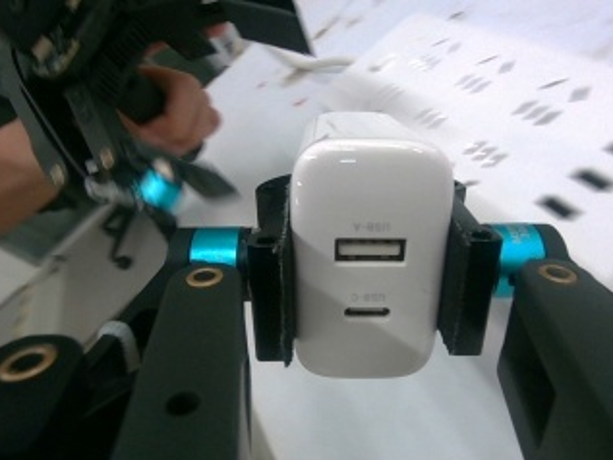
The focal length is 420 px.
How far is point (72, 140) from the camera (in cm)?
16.9
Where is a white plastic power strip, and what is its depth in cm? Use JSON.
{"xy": [586, 147], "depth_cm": 14.2}
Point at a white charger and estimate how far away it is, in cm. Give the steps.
Pixel: (372, 178)
Edges: (294, 245), (445, 245)
Size in pixels = 445 - 294 = 151 px
Real size ~ 3.3 cm
Distance from the camera = focal length * real size / size in pixels = 420 * 3.3 / 151 = 9.2 cm
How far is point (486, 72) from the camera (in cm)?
19.6
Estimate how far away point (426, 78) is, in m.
0.221
